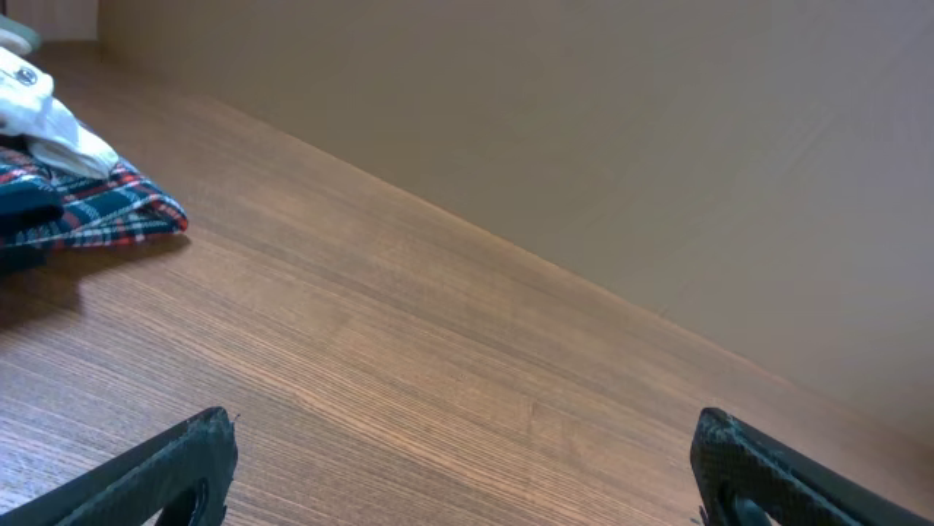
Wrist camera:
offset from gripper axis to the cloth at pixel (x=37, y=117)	Left 24.5 cm and up 3.0 cm.
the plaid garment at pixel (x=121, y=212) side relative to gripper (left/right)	Left.
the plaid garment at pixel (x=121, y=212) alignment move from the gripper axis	Left 23.4 cm and down 3.6 cm.
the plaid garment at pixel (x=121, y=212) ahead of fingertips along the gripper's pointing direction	22.8 cm.
